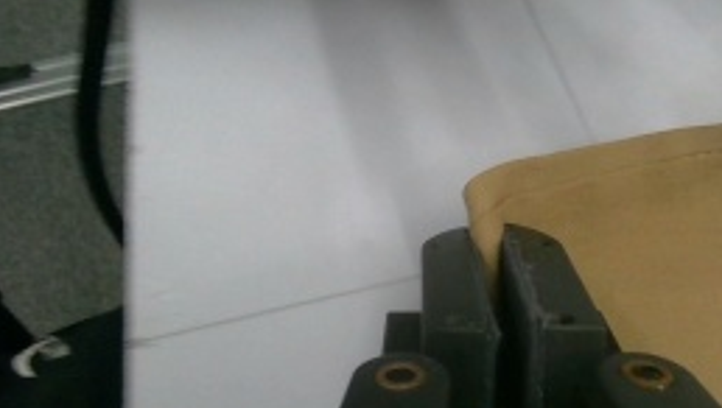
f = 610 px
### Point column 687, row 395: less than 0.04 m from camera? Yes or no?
No

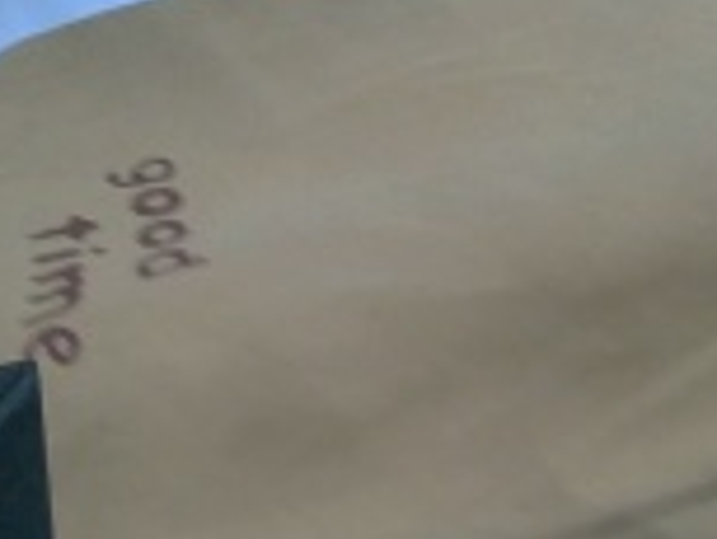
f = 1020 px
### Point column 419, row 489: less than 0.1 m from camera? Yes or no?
No

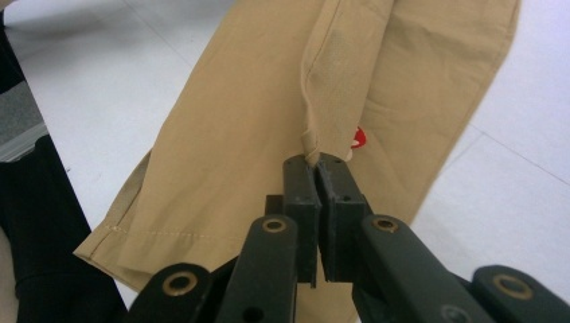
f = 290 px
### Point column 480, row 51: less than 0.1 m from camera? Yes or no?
No

